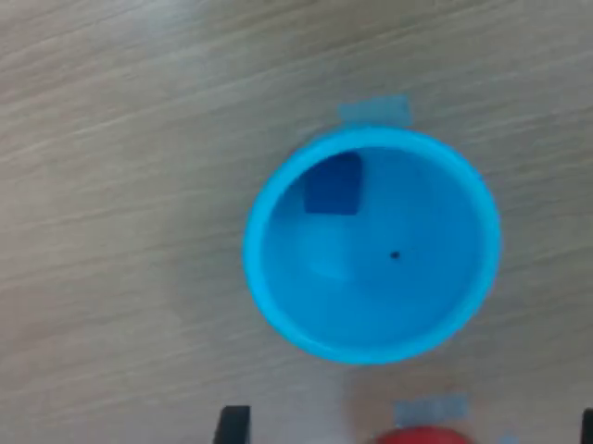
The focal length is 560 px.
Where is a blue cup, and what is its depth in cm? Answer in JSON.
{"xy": [371, 244], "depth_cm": 29.5}
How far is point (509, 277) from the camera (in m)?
0.304
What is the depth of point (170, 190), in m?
0.291
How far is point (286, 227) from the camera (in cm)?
28.0
